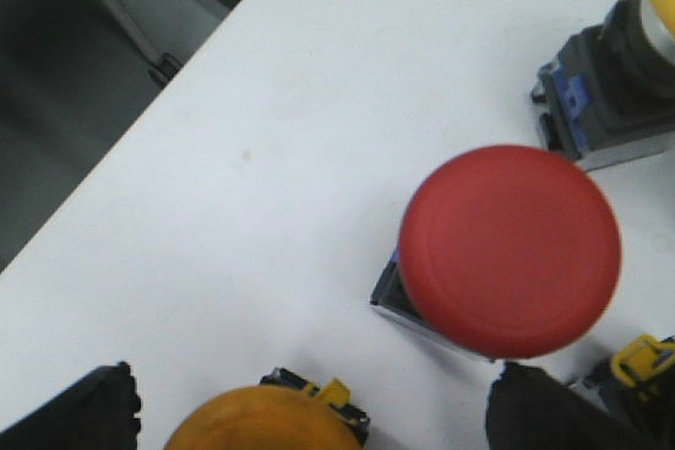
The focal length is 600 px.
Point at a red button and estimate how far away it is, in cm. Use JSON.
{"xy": [511, 242], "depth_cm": 10.4}
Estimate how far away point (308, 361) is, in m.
0.178
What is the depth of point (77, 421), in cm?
9.1
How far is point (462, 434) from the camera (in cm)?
17.2
